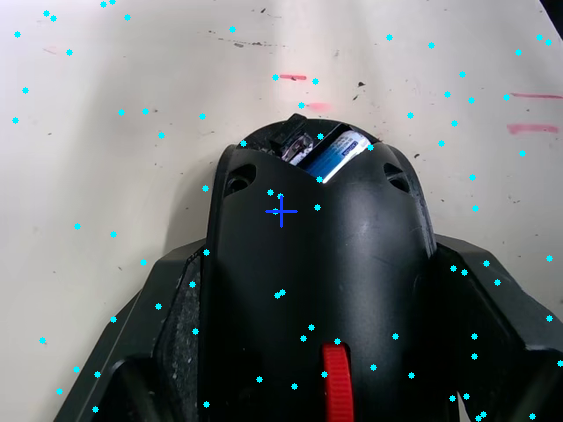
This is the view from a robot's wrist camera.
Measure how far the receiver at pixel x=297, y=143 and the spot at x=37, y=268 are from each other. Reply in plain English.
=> Approximately 3.3in.
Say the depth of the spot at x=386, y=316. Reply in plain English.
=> It's 3.0in away.
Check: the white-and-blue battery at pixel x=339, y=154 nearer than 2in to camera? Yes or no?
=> No
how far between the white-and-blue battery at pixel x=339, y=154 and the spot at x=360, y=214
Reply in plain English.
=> Around 0.8in, point to point.
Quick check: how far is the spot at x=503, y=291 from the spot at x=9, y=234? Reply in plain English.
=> It's about 5.1in.
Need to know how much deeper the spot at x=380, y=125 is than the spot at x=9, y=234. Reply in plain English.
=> 1.2in, approximately.
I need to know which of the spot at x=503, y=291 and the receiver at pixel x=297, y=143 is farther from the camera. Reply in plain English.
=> The farther one is the receiver at pixel x=297, y=143.
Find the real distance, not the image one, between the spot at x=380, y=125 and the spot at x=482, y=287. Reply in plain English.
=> Around 3.3in.
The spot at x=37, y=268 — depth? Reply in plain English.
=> It's about 3.9in away.
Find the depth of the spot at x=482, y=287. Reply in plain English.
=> It's roughly 2.6in from the lens.
